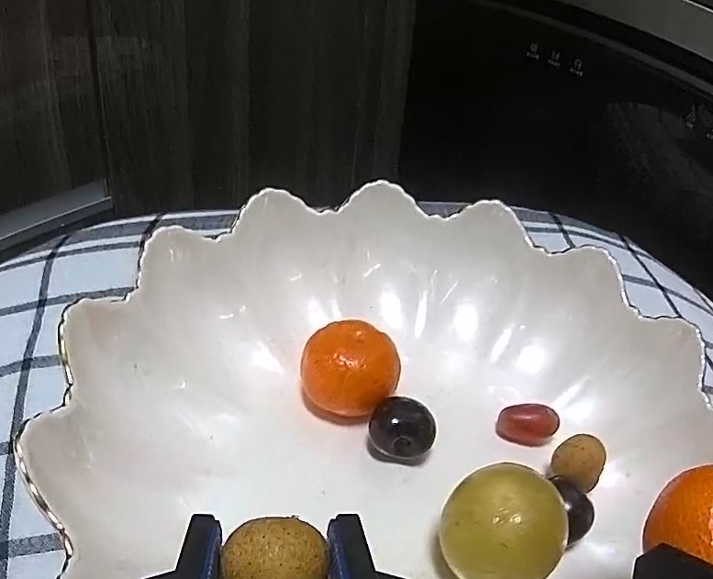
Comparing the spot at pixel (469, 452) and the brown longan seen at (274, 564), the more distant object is the spot at pixel (469, 452).
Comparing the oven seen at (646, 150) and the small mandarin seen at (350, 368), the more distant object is the oven.
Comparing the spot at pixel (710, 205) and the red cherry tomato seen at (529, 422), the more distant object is the spot at pixel (710, 205).
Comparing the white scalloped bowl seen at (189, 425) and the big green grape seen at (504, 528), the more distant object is the white scalloped bowl.
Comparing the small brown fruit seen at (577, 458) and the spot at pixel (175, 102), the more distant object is the spot at pixel (175, 102).
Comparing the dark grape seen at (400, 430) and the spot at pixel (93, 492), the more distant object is the dark grape seen at (400, 430).
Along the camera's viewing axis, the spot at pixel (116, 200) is 55.8 centimeters out.
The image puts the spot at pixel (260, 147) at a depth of 66.4 centimeters.
